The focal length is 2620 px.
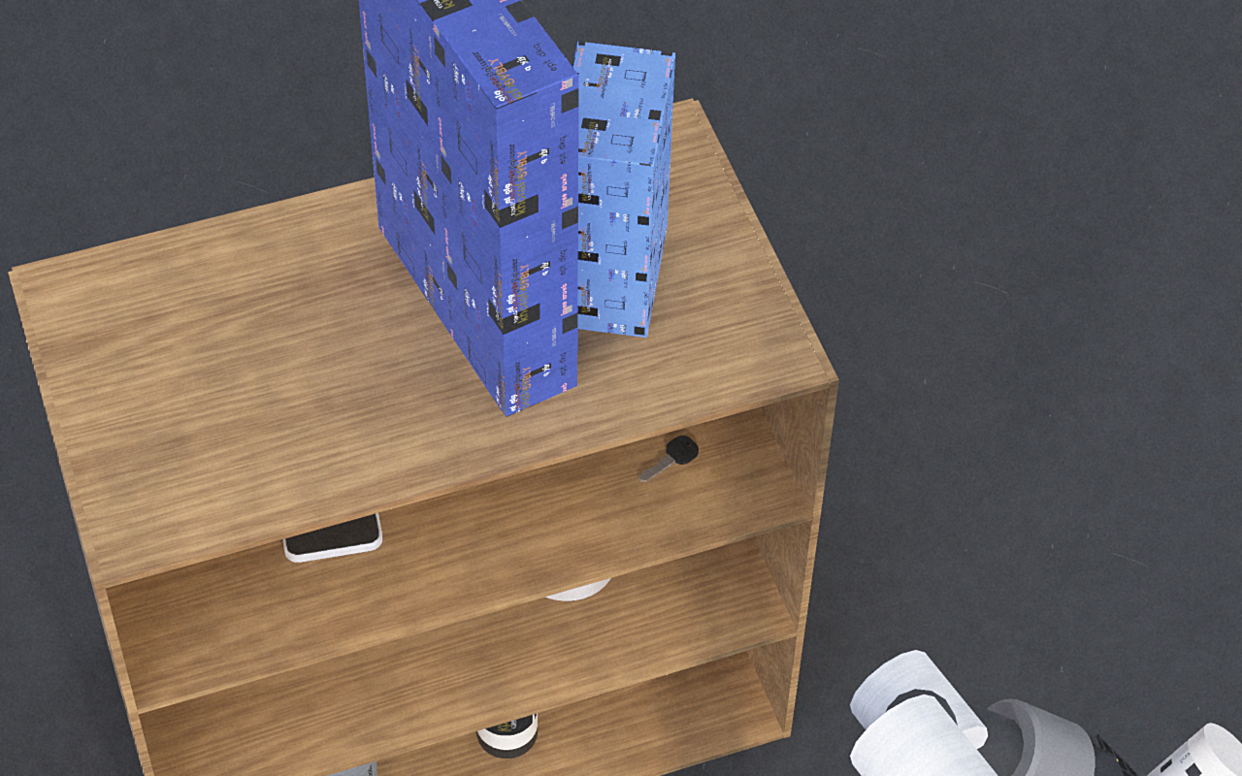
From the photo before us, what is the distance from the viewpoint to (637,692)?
2149mm

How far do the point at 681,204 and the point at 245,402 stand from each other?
0.34 m

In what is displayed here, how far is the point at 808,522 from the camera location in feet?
6.20

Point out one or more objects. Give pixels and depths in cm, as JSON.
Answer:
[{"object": "key", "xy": [674, 455], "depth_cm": 190.1}]

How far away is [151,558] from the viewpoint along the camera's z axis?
1.66 meters

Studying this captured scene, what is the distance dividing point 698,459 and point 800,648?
0.684ft

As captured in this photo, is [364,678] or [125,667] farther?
[364,678]

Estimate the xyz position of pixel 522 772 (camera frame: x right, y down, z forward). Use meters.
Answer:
(-0.079, 0.308, 2.103)

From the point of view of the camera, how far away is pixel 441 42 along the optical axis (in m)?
1.53

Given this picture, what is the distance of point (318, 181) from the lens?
248.6 centimetres

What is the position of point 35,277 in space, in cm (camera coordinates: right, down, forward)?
(-40.0, -7.5, 179.3)

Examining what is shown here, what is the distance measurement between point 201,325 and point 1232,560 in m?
0.95

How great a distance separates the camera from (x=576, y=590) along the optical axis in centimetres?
200.4

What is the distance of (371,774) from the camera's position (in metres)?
2.07

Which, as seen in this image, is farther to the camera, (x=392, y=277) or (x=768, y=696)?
(x=768, y=696)

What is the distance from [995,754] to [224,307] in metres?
0.59

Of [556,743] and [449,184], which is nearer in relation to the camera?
[449,184]

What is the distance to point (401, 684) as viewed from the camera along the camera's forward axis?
77.49 inches
